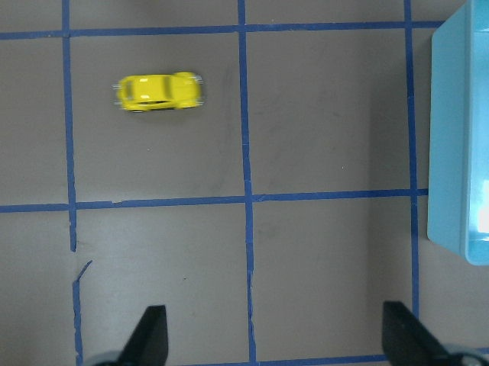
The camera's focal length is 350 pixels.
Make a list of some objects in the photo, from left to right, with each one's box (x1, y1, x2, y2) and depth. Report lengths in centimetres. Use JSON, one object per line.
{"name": "yellow toy car", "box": [112, 72, 203, 112], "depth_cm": 46.8}
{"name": "light blue plastic bin", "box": [428, 0, 489, 265], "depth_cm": 42.9}

